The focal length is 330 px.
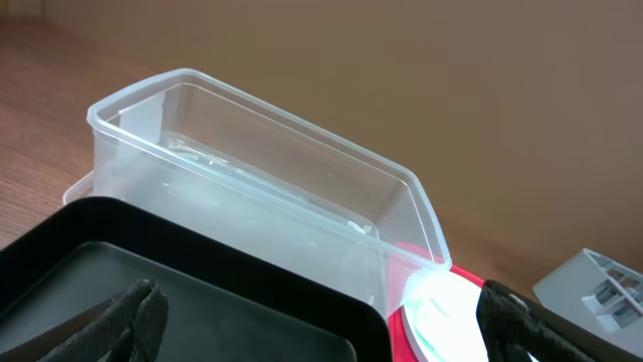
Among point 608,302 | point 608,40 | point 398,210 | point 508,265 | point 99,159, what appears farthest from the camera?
point 508,265

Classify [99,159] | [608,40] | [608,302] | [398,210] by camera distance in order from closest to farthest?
[99,159] < [398,210] < [608,302] < [608,40]

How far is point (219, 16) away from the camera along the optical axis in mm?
533

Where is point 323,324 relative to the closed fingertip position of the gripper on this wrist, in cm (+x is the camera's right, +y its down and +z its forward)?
(0.1, 9.0, 18.7)

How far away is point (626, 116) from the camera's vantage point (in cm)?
53.0

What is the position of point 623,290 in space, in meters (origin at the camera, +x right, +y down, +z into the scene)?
(0.403, 0.145, 0.433)

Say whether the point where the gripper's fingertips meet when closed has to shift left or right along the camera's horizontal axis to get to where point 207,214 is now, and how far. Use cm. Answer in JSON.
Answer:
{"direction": "left", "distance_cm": 9.1}

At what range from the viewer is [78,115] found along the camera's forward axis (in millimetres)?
386

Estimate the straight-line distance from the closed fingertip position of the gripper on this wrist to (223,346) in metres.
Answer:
0.184

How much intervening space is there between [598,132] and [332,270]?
0.554 m

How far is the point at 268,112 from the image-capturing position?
1.293ft

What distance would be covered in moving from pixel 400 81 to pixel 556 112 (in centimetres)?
26.5

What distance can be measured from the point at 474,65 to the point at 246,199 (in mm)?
456

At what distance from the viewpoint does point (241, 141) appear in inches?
16.33

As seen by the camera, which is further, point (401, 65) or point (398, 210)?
point (401, 65)

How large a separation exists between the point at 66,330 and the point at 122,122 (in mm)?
257

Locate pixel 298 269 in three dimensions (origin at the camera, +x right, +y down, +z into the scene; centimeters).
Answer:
(-2.1, 7.6, 28.1)

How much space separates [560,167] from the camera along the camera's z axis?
58.2 cm

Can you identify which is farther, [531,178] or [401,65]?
[531,178]

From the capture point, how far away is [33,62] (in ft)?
1.423

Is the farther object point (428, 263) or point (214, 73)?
point (214, 73)

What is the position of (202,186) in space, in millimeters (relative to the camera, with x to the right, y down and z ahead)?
(-90, 4, 243)

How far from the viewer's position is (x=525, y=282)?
1.831ft

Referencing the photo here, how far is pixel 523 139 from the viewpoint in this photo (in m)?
0.567

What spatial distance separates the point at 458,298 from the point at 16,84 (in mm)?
596

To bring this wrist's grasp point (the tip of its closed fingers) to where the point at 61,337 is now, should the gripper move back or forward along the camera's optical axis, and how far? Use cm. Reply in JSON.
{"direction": "back", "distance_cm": 3.4}

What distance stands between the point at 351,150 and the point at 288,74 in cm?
23.1
